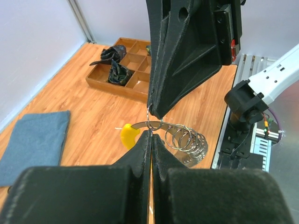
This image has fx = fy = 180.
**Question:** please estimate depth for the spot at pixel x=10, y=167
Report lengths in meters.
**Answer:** 0.539 m

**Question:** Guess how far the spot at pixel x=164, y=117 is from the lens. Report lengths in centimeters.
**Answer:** 58.0 cm

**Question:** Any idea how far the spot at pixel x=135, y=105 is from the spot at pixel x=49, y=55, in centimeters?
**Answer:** 46.2 cm

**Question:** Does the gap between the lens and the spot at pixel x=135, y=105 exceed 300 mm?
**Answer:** Yes

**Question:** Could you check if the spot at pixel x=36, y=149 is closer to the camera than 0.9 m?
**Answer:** Yes

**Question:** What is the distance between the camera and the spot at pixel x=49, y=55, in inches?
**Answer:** 30.3 in

